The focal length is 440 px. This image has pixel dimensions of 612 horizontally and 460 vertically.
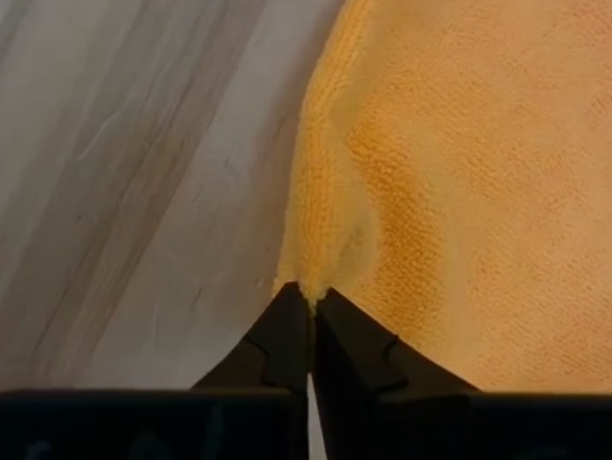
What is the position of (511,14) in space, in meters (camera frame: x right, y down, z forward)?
(0.057, -0.060, 0.128)

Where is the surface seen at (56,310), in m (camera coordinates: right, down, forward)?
(-0.060, 0.019, 0.102)

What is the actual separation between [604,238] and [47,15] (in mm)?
170

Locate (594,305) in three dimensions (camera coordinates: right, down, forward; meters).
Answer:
(0.094, 0.024, 0.150)

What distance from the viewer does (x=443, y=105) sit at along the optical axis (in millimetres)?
126

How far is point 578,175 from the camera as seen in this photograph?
0.142 metres

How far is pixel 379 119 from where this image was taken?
12.0cm

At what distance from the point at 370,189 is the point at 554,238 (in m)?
0.065

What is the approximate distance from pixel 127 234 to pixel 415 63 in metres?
0.088

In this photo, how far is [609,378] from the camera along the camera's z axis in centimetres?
15.4

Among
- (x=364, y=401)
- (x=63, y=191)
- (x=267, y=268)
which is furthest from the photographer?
(x=267, y=268)

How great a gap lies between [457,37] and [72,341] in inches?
5.08

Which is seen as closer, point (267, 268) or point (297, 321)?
point (297, 321)

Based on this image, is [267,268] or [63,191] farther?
[267,268]

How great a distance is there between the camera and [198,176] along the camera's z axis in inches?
4.36

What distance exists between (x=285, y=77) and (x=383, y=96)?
2.7 centimetres

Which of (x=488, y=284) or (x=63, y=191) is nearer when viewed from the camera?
(x=63, y=191)

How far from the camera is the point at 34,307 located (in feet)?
0.329

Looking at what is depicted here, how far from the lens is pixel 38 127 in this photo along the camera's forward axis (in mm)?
96

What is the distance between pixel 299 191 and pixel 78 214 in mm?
54

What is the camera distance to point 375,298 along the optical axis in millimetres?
124

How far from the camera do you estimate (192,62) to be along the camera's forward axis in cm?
10.7

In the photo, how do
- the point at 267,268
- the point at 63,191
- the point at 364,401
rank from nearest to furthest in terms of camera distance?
the point at 364,401
the point at 63,191
the point at 267,268
